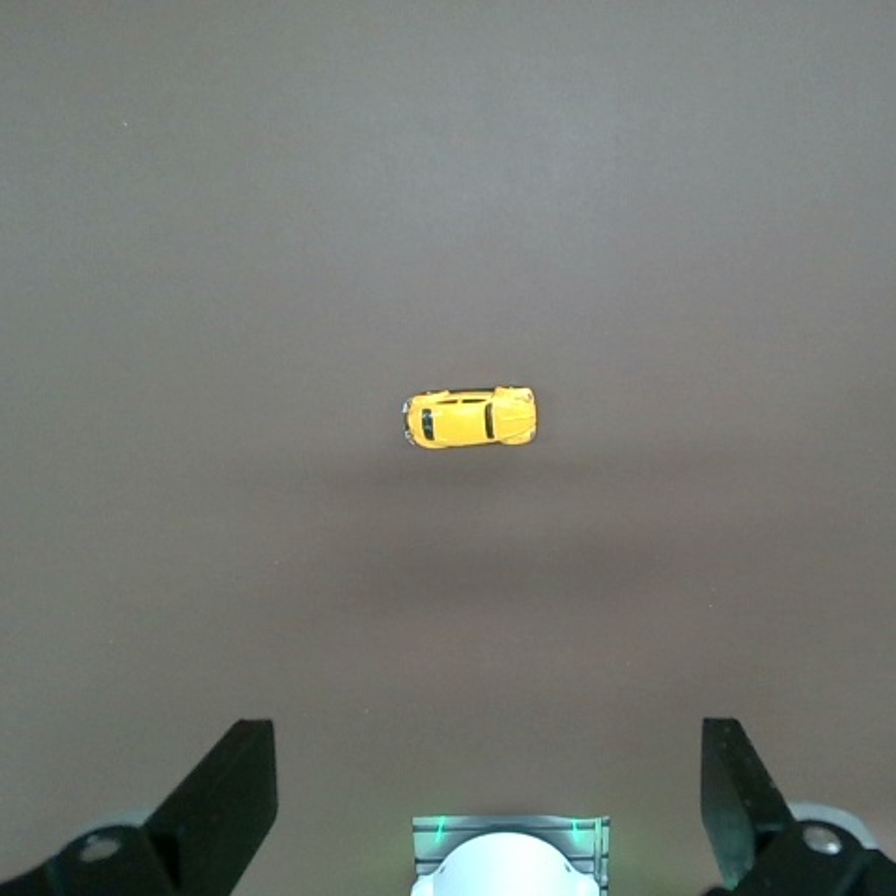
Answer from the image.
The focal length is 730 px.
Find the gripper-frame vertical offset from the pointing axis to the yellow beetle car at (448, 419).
Up 5.5 cm.
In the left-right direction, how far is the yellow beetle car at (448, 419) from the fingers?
Left 6.1 cm.
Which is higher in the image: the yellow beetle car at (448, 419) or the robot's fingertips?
The yellow beetle car at (448, 419).
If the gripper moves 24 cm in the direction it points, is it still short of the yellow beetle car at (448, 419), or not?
Yes.
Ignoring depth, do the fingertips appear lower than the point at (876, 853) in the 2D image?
No.
